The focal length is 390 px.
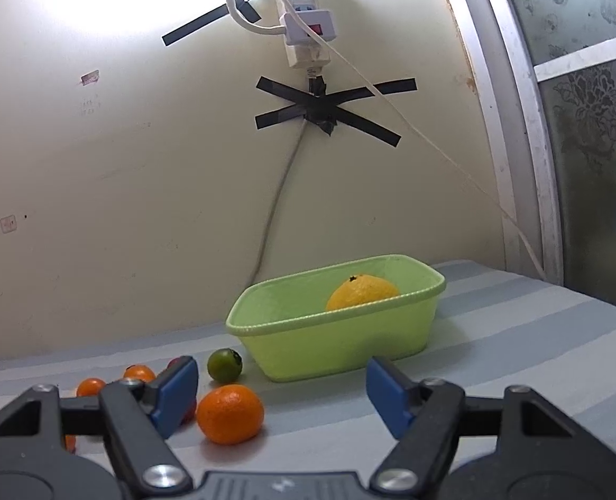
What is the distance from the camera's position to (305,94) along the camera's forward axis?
51.7cm

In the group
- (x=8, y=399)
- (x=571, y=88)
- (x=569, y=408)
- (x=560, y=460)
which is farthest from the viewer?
(x=571, y=88)

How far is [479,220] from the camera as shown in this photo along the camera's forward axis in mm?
577

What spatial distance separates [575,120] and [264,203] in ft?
1.47

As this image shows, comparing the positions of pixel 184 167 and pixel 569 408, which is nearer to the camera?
pixel 569 408

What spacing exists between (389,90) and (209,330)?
0.42m

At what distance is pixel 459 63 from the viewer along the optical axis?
0.54 m

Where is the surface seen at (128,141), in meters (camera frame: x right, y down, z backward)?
(-0.252, -0.157, -0.506)

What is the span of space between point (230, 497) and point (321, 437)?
0.602 feet

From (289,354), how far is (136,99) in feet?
1.42

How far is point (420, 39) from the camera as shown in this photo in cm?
53.0

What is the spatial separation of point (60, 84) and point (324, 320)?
535 millimetres

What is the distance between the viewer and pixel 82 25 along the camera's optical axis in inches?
18.45

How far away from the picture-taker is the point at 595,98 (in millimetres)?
364

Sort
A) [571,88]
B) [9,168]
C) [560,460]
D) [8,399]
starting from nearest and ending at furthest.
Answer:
[560,460] < [8,399] < [571,88] < [9,168]

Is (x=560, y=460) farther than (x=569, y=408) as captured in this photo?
No

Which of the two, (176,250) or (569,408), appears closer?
(569,408)

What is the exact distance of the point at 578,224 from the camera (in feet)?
1.53

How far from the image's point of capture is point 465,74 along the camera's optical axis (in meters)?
0.54

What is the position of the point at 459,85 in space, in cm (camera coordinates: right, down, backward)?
(23.8, -25.6, -54.6)

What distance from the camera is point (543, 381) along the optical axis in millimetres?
210

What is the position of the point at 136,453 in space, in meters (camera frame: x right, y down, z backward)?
(-0.030, 0.036, -0.059)

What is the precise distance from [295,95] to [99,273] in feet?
1.26
